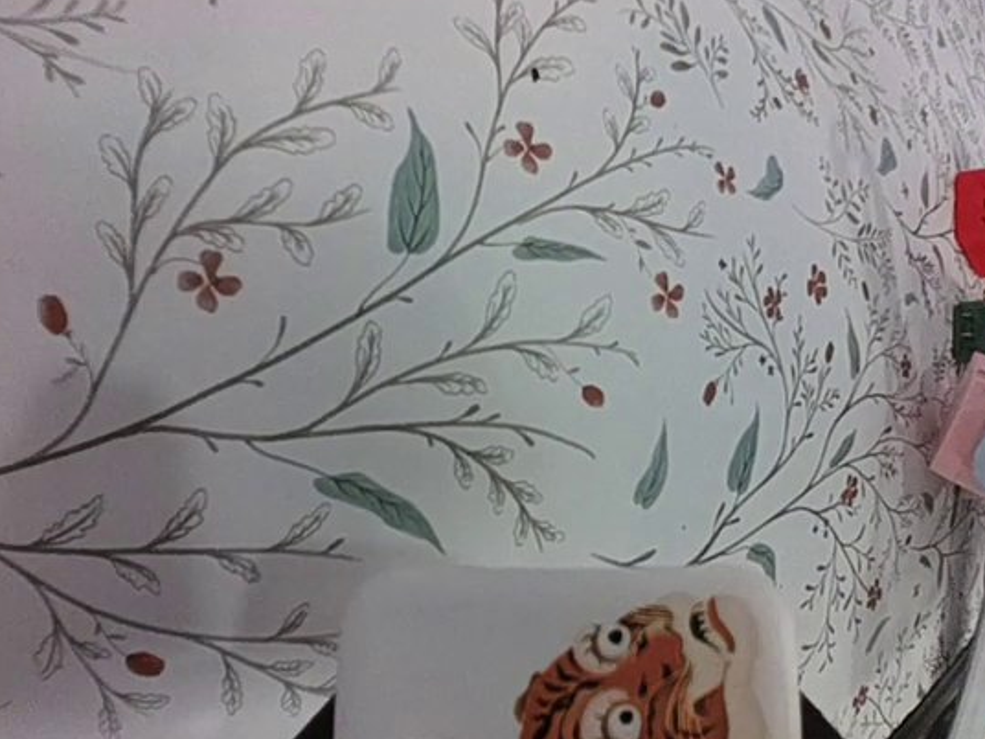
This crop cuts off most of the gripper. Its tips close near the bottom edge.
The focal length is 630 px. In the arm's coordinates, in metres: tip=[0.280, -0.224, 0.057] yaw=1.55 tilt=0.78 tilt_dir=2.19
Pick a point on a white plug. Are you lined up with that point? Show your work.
White plug: pixel (563, 697)
Spot straight below the gripper: (414, 606)
Gap right in the image ≈ -0.018 m (as if seen from straight overhead; perspective puts the point's pixel right of the landing spot)
Gap up in the image ≈ 0.018 m (as if seen from straight overhead; perspective puts the point's pixel below the landing spot)
Image right, in the arm's axes = (cos(yaw), sin(yaw)) = (cos(1.55), sin(1.55)) = (0.021, 1.000)
Image up, in the arm's axes = (-sin(yaw), cos(yaw)) = (-1.000, 0.021)
Move = gap right × image right + gap up × image up = -0.018 × (0.021, 1.000) + 0.018 × (-1.000, 0.021) = (-0.018, -0.018) m
New position = tip + move = (0.280, -0.224) + (-0.018, -0.018) = (0.262, -0.242) m
Length of the move = √((-0.018)² + (-0.018)²) = 0.025 m
Lined up (within 0.02 m)? 0.025 ≥ 0.02, so no
